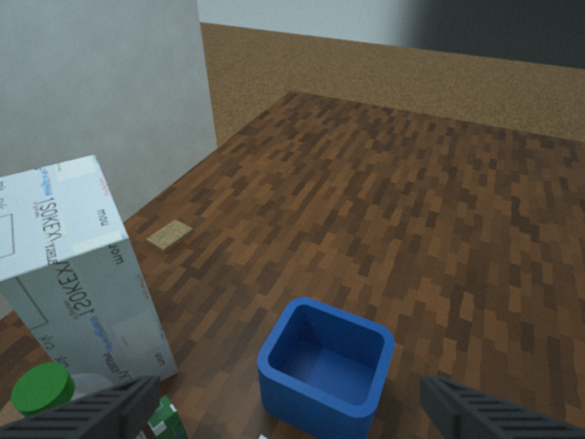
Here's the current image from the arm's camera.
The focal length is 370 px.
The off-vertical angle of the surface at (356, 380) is 90 deg.
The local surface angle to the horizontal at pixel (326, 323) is 90 deg.
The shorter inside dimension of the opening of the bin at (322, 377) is 7.3 centimeters.
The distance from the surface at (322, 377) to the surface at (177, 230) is 29.7 centimeters.
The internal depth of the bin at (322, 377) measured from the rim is 6.2 centimeters.
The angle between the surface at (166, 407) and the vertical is 90 deg.
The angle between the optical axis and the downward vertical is 50 deg.
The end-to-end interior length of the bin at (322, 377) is 8.8 centimeters.
